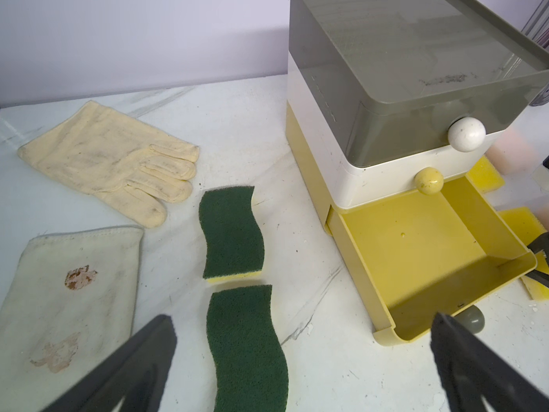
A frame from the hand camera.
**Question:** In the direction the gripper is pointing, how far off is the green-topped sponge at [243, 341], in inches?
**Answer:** I'd say 4.3 inches.

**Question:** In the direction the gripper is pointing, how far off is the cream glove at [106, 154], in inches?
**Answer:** I'd say 12.1 inches.

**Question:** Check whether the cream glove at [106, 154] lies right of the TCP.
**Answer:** nope

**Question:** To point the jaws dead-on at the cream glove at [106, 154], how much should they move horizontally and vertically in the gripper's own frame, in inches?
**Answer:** You'd move 11.7 inches left and 2.4 inches down.

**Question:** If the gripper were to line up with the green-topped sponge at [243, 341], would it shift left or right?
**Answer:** My answer: left.

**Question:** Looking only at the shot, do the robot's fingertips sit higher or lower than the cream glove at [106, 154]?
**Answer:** In the shot, the robot's fingertips appear lower than the cream glove at [106, 154].

